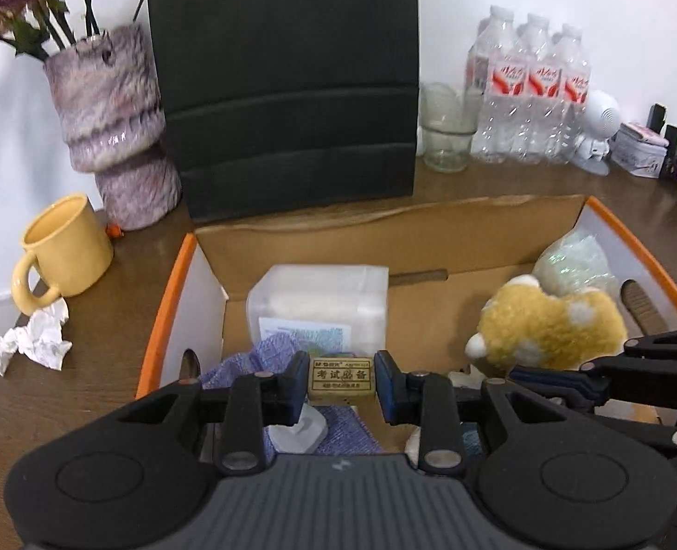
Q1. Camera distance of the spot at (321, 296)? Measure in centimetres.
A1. 20.6

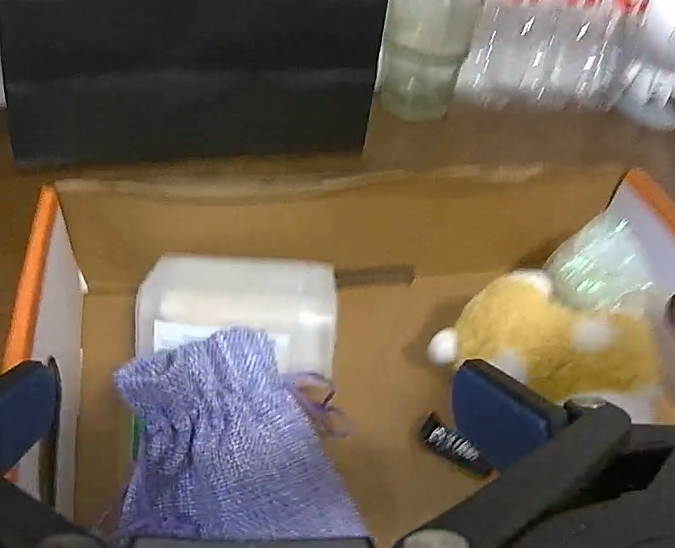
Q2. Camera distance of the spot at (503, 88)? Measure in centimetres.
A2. 56.7

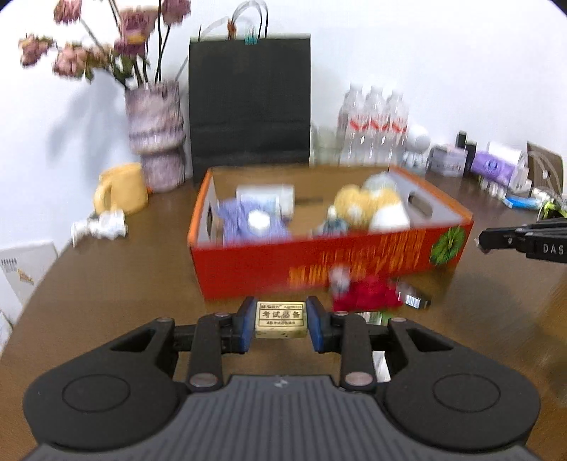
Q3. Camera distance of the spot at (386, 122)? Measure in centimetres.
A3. 61.4

